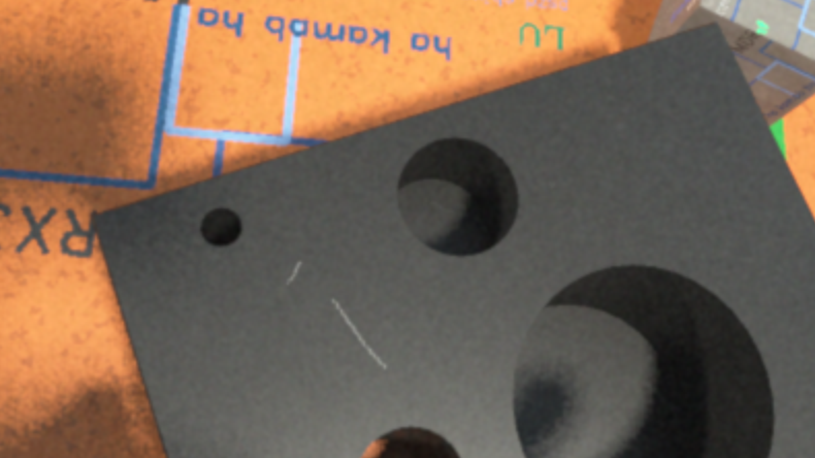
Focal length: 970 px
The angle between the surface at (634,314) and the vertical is 1°.
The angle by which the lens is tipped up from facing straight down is 17°.
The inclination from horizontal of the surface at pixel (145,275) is 0°.
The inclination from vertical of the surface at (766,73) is 0°.
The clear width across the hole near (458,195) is 2 cm.
